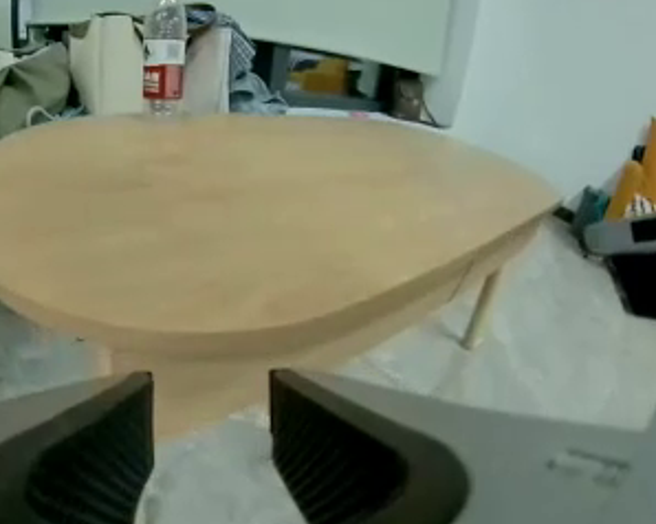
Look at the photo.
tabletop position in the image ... 241,227
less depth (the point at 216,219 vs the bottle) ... The point at 216,219.
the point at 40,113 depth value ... 17.2 inches.
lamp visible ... False.
